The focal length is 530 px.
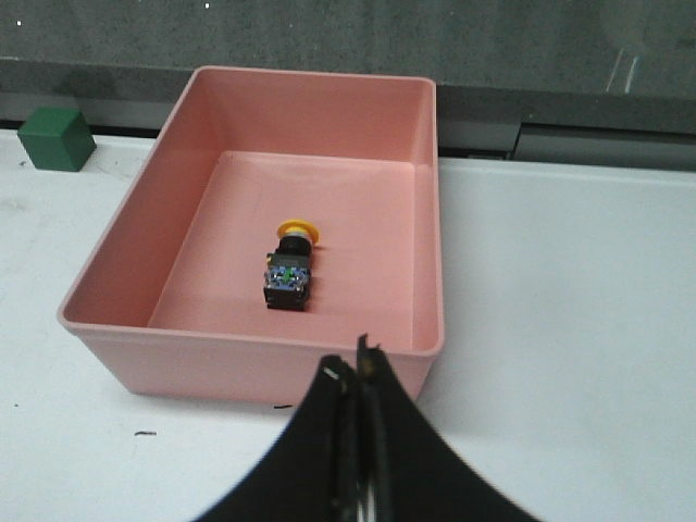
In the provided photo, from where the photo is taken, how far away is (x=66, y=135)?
55.4 cm

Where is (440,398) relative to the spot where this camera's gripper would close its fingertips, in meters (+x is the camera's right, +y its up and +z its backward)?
(0.069, -0.081, -0.286)

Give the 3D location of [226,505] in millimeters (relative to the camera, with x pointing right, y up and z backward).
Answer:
(-14, -30, -64)

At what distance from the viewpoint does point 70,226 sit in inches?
20.65

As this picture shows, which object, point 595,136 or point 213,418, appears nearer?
point 213,418

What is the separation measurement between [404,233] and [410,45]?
22.0cm

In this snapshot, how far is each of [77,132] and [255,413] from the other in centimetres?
37.0

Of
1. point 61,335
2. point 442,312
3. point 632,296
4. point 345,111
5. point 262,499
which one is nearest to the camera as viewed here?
point 262,499

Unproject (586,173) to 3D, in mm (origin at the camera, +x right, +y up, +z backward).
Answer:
(261, 81, -583)

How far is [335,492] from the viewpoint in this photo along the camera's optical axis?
68mm

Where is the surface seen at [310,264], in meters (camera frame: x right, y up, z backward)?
(-0.031, -0.015, -0.488)

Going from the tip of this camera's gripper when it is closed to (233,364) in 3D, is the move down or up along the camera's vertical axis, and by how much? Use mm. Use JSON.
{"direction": "down", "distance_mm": 44}

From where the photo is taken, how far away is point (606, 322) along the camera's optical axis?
45.2cm

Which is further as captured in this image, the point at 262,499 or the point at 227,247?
the point at 227,247

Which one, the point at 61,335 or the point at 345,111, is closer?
the point at 61,335

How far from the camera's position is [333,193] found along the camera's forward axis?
1.819ft

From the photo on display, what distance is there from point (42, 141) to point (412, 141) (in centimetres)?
38.0

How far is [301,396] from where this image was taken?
1.242ft

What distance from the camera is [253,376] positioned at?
360 mm

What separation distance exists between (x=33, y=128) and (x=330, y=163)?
1.001 ft

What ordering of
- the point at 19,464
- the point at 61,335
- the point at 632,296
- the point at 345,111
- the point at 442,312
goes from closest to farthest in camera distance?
1. the point at 442,312
2. the point at 19,464
3. the point at 61,335
4. the point at 632,296
5. the point at 345,111

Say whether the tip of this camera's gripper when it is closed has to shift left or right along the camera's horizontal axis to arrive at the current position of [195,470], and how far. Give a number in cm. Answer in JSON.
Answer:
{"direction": "left", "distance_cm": 10.5}

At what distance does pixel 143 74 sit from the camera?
0.554m

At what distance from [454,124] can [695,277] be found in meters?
0.270

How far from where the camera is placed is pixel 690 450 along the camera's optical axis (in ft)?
1.243

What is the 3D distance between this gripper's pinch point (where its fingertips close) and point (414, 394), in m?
0.261

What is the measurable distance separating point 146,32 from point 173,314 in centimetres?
34.1
